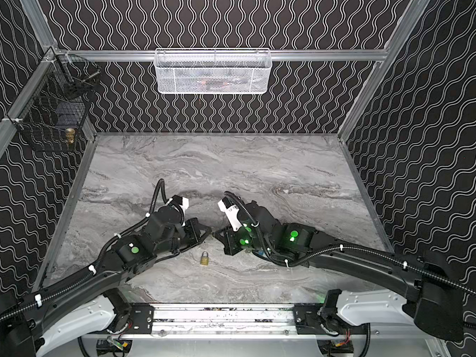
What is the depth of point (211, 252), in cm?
87.9
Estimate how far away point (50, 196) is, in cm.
93.5
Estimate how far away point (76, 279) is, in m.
0.490
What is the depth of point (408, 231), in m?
0.857
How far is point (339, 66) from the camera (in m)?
1.006
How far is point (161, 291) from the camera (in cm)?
80.8
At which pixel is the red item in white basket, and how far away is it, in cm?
(204, 81), 97.3 cm
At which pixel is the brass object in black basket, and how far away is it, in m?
(70, 131), 0.824 m
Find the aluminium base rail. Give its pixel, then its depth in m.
(189, 322), 0.768 m
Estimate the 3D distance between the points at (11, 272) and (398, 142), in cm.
127.7
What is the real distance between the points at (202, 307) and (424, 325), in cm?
53.4
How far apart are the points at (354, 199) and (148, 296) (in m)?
0.816
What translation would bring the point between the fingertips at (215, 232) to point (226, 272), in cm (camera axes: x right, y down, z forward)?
4.1, 14.9, 8.0
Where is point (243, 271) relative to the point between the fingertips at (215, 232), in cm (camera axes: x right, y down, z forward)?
9.5, 14.7, 8.3
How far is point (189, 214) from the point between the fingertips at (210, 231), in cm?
21.9
